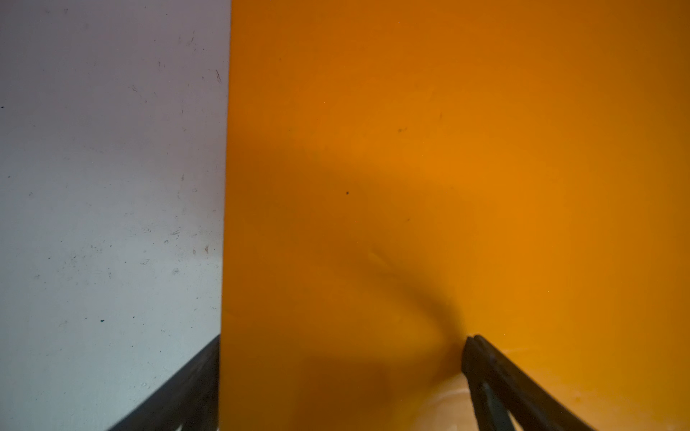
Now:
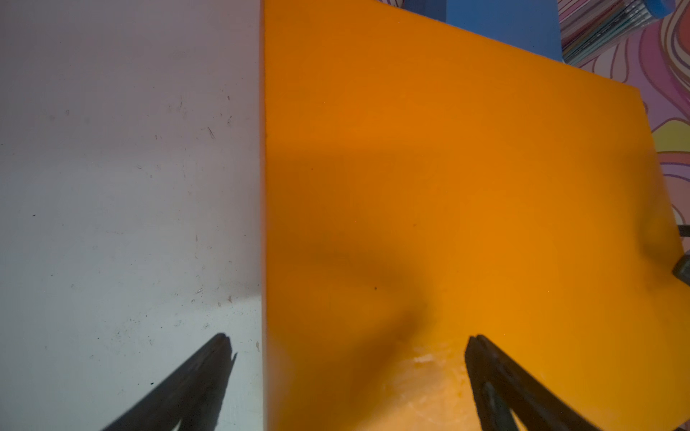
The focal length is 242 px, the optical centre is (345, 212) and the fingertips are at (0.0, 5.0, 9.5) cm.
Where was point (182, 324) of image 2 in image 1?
[150, 263]
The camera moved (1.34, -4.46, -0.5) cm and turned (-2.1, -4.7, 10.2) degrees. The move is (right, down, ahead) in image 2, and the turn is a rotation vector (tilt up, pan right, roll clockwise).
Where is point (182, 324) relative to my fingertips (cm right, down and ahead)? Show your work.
In image 1: (150, 263)
Lens distortion: small, but non-square pixels can throw off triangulation
Estimated depth ~ 27.3 cm
Right of the camera ~ -18.5 cm
Down from the camera ~ 11.9 cm
From the fingertips = (right, down, depth) - fingertips = (-18.5, 11.9, 27.3) - (0.0, 5.0, 9.5) = (-18.5, 6.9, 17.8) cm
If I closed now, would that point be between the fingertips? no
